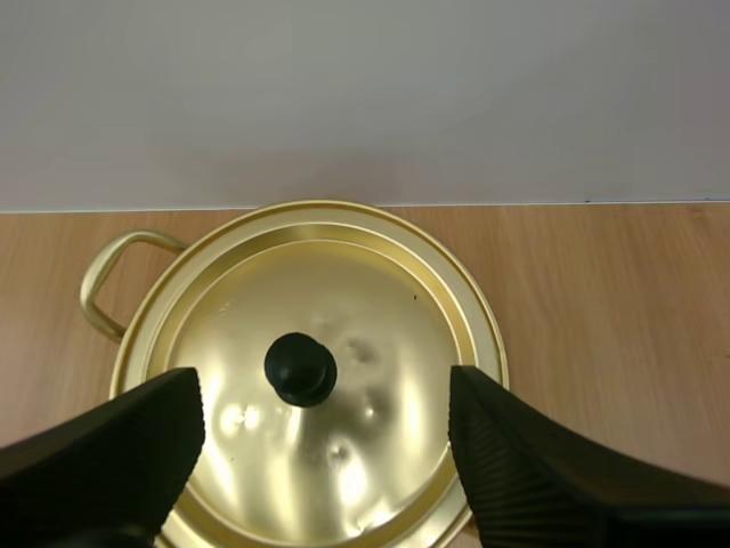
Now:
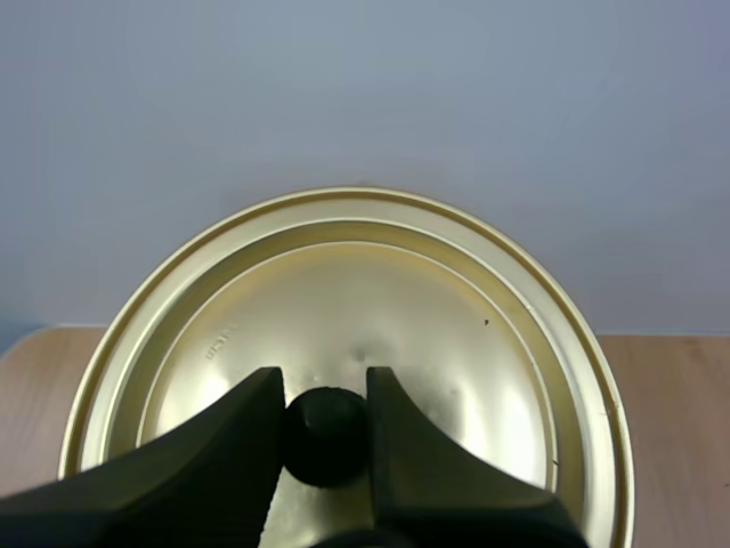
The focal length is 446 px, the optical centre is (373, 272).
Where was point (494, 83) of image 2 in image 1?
out of view
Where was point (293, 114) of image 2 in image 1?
out of view
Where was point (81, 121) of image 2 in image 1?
out of view
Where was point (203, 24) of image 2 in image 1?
out of view
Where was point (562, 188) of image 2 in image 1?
out of view
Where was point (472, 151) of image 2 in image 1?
out of view
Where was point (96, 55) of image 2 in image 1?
out of view
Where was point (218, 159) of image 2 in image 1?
out of view
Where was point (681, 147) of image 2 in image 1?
out of view
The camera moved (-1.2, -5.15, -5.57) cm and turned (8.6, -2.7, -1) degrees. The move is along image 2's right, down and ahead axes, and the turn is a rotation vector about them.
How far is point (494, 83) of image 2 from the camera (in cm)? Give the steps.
Match in image 1: out of view, so can't triangulate
Depth ~ 15.3 cm
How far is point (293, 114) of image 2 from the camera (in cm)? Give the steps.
Match in image 1: out of view, so can't triangulate
Depth ~ 16.7 cm
